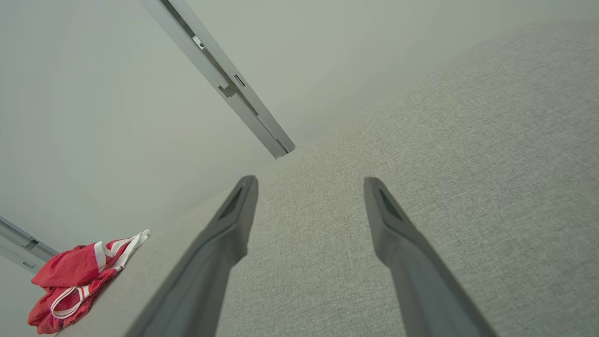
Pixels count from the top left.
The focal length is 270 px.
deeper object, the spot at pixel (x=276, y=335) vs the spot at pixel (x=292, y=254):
the spot at pixel (x=292, y=254)
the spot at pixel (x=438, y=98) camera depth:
0.335 metres
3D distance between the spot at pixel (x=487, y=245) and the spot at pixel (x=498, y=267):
0.016 metres
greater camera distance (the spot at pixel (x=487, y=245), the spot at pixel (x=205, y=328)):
the spot at pixel (x=487, y=245)
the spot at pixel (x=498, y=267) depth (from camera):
0.169 metres
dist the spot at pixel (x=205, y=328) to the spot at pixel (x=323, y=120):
0.731 metres
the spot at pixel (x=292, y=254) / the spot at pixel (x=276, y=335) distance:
0.074 metres
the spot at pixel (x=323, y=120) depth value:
0.767 metres
